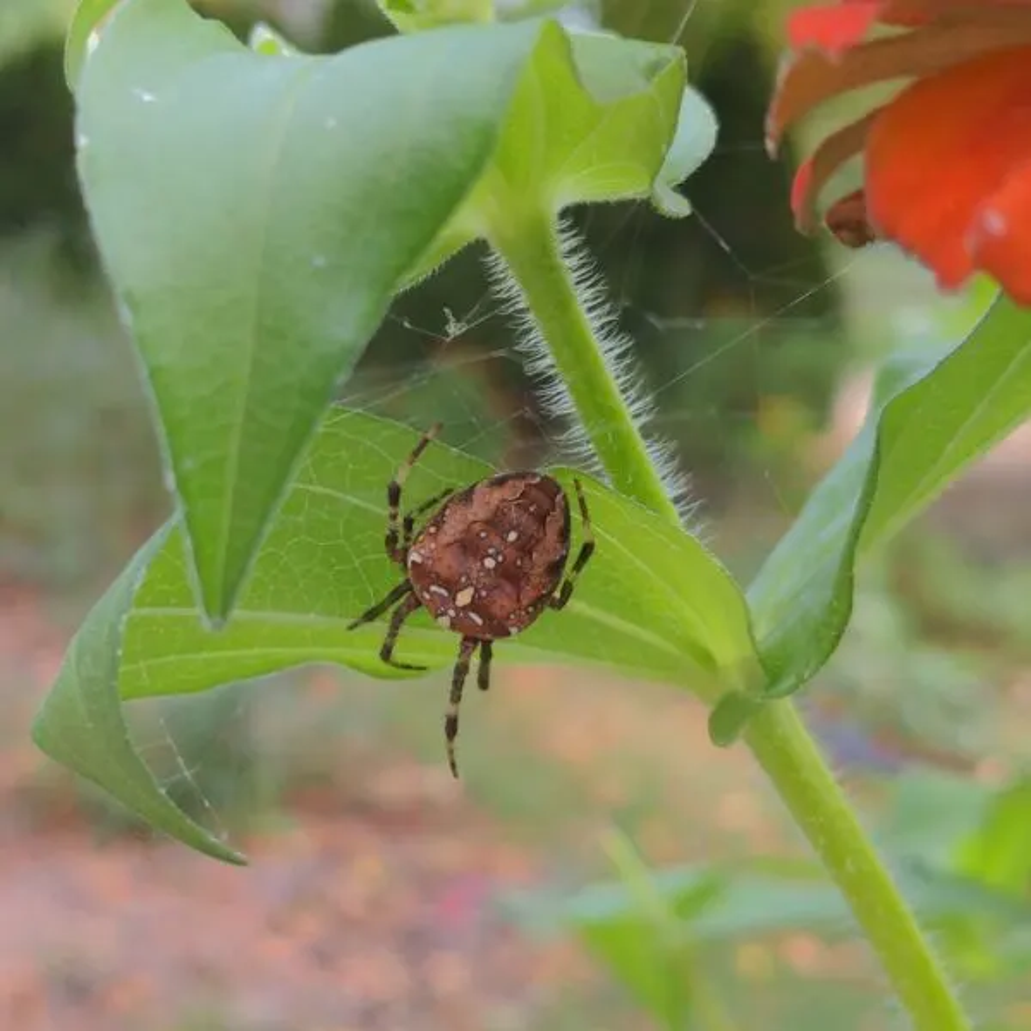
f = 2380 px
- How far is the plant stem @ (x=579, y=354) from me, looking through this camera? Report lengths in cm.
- about 18.7 centimetres
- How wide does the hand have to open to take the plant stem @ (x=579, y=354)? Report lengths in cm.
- about 0.4 centimetres
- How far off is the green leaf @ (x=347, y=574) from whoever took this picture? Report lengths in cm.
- about 19.6 centimetres
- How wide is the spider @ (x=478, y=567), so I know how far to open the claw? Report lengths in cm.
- about 1.9 centimetres
